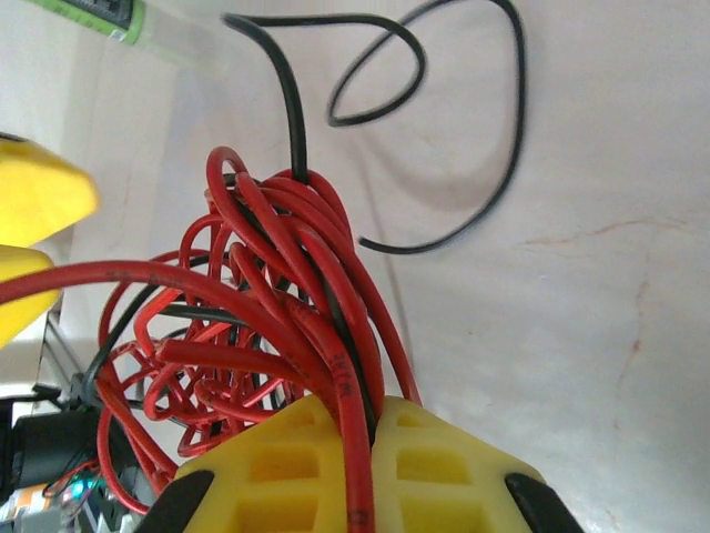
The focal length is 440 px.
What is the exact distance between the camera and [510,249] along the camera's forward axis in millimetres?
148

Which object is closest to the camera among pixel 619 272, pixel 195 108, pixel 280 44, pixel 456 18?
pixel 619 272

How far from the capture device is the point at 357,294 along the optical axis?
0.084 meters

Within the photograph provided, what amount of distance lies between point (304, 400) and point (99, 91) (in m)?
0.641

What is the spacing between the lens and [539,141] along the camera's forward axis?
14.4 centimetres

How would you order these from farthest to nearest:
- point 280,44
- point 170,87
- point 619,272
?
point 170,87 > point 280,44 > point 619,272

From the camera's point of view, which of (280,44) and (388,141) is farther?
(280,44)

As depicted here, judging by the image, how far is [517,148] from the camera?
0.489 feet

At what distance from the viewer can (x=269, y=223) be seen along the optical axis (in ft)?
0.285

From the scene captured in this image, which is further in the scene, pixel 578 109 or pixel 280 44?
pixel 280 44

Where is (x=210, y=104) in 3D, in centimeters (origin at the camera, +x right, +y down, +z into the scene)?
(-10.7, -12.1, 32.6)

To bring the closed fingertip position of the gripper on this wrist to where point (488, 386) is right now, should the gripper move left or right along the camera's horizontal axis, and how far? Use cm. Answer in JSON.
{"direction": "right", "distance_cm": 4.5}

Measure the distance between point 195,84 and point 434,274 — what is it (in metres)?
0.281

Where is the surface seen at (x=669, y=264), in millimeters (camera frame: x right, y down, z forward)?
(85, 0, 115)

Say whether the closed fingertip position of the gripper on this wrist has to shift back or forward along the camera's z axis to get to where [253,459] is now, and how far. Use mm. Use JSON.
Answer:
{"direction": "back", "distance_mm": 26}

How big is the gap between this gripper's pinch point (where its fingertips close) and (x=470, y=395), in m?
0.072

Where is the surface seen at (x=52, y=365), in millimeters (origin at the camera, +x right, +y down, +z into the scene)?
(-417, 138, 600)

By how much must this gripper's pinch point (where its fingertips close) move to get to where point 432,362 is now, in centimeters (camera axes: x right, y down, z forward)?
(2.9, 0.3, 7.1)

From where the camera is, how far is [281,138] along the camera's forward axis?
0.253 meters

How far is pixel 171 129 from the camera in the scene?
376 millimetres

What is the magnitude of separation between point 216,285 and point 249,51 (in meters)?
0.265

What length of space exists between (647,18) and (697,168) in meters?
0.048

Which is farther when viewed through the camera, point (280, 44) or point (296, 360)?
point (280, 44)

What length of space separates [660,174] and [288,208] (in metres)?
0.103

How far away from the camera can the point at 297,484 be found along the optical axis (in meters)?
0.060

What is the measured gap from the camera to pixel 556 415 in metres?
0.132

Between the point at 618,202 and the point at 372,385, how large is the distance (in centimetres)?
9.5
